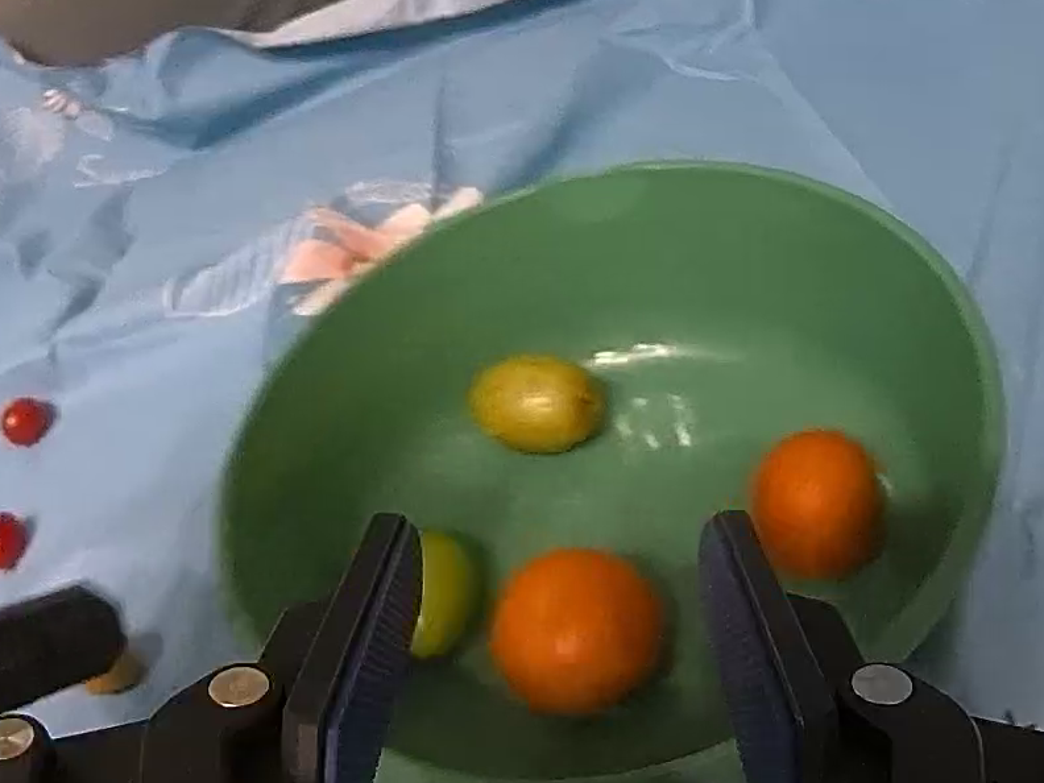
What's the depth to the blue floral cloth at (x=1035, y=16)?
The depth is 44.0 cm.
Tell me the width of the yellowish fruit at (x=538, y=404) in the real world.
Roughly 3.3 cm.
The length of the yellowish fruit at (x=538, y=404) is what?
Looks like 4.8 cm.
